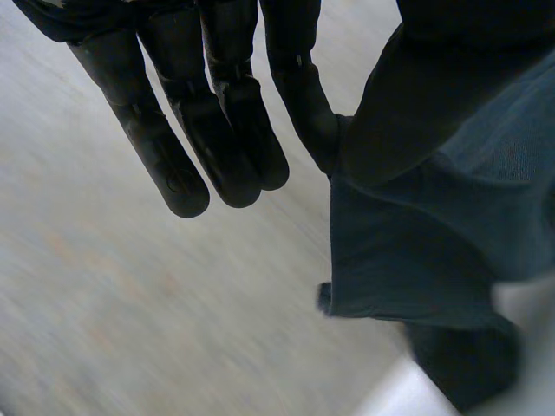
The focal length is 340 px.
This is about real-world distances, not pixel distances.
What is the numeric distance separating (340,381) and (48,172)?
65.0 cm

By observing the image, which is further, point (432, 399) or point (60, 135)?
point (60, 135)

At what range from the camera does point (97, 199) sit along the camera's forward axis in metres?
0.620

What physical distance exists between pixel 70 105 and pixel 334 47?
1.784 feet

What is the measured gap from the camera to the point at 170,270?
0.609m

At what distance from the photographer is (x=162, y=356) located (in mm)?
582

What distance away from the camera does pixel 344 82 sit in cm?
71.2

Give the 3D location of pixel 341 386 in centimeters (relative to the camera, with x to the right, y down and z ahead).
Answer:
(11.1, 31.1, 59.7)

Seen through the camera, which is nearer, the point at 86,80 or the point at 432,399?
the point at 432,399

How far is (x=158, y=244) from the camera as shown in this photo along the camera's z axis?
2.018ft

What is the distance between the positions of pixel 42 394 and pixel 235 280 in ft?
1.194

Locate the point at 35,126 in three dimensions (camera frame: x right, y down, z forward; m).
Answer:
(-0.456, -0.158, 0.632)

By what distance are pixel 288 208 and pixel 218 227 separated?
13.5cm

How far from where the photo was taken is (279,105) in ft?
2.258

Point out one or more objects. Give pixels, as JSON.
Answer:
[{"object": "garment", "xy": [416, 243]}]

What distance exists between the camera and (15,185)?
61.1 centimetres

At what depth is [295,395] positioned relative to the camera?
588 mm
